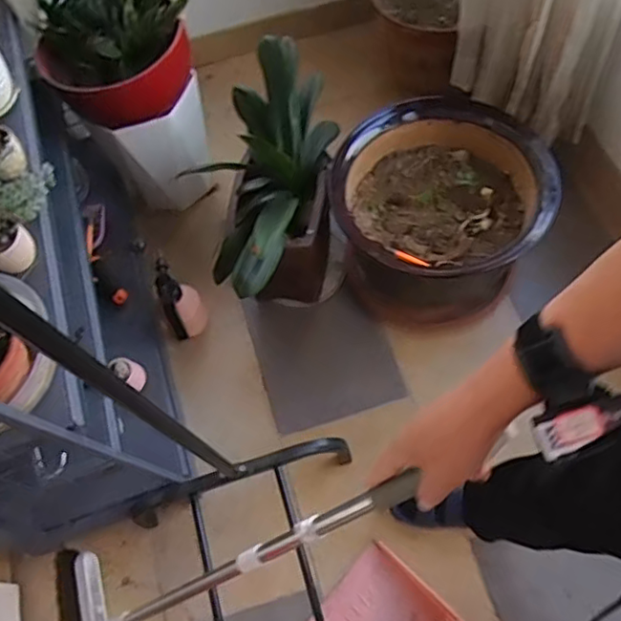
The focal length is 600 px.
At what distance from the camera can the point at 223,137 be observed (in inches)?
68.90

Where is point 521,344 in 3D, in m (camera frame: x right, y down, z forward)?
(0.146, 0.023, 0.417)

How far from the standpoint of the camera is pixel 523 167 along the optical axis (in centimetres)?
123.9

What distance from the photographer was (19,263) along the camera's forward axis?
0.866 metres

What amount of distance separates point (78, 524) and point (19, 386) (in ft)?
1.557

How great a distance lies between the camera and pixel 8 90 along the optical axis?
101.3 cm

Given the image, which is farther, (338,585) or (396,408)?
(396,408)

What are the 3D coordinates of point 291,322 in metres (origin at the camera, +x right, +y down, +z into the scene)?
(-0.040, 0.026, 1.307)

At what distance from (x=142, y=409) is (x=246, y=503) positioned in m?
0.589

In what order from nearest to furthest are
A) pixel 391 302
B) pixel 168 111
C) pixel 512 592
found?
pixel 512 592 < pixel 168 111 < pixel 391 302

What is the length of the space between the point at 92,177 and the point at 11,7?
14.49 inches

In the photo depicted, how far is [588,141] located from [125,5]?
42.03 inches

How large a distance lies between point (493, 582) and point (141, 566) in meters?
0.675

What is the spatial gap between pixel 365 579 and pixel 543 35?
1097 mm

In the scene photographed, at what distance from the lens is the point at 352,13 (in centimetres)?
165.9

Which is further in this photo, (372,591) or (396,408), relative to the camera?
(396,408)

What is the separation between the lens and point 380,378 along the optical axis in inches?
50.85

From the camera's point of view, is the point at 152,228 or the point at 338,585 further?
the point at 152,228

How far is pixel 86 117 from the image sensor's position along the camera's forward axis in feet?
3.986

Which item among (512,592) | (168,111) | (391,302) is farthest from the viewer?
(391,302)

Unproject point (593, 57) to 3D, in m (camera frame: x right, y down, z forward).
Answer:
(0.581, -0.519, 1.235)

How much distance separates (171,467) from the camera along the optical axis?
112.2 centimetres

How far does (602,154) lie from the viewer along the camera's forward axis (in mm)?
1431
